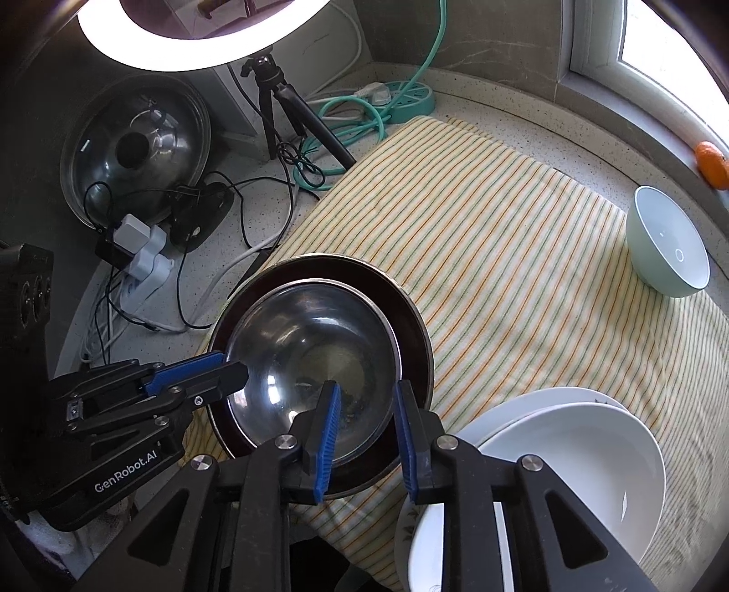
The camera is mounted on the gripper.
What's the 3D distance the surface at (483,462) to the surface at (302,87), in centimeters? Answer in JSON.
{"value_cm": 52.9}
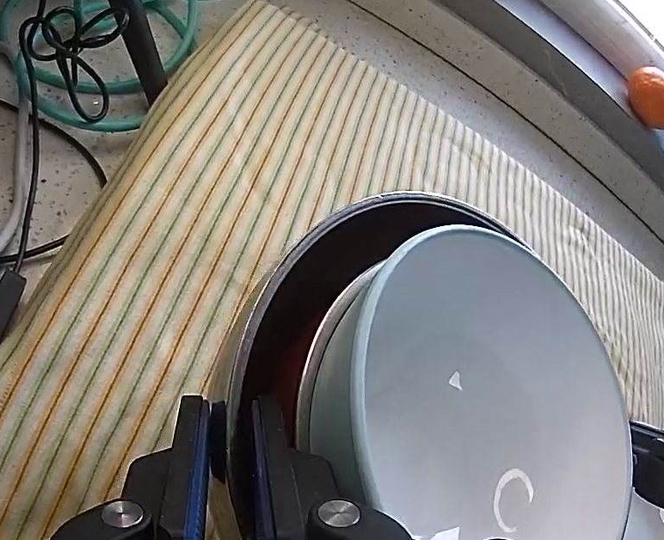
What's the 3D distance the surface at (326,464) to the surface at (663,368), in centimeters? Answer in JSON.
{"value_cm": 44.8}
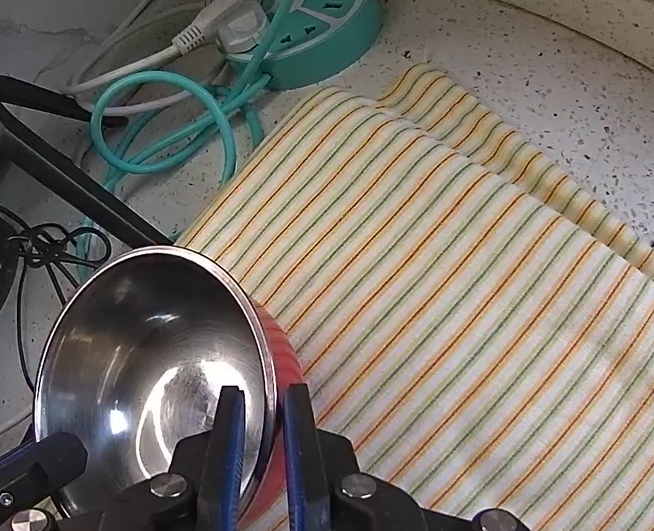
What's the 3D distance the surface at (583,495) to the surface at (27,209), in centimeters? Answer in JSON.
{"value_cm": 45.7}
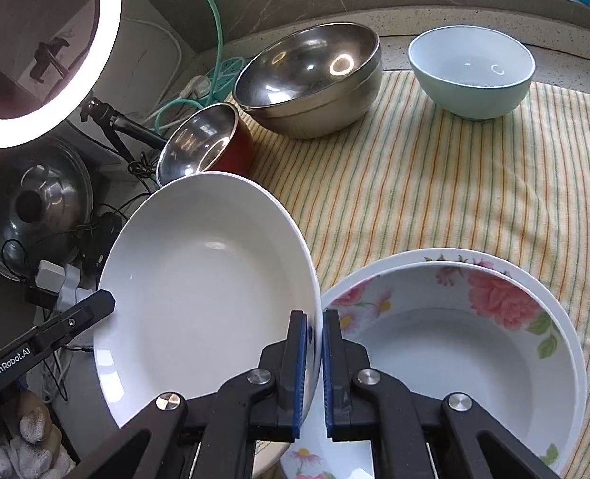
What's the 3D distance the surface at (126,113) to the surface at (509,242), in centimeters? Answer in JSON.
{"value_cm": 59.7}
